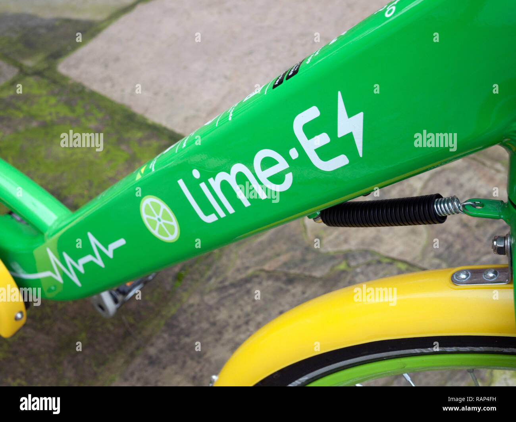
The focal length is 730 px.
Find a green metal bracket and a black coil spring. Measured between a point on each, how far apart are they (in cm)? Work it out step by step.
Green metal bracket: pixel (486, 209), depth: about 67.5 cm
Black coil spring: pixel (384, 212), depth: about 73.5 cm
Gap across the image: about 8.5 cm
Depth gap = 73.5 - 67.5 = 6.0 cm
Straight-line distance = sqrt(gap across the image^2 + depth gap^2) = sqrt(8.5^2 + 6.0^2) = 10.4 cm
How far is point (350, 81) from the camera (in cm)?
64.7
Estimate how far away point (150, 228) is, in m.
0.849
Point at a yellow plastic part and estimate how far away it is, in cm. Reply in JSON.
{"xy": [373, 321], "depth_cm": 72.5}
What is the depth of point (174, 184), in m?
0.796
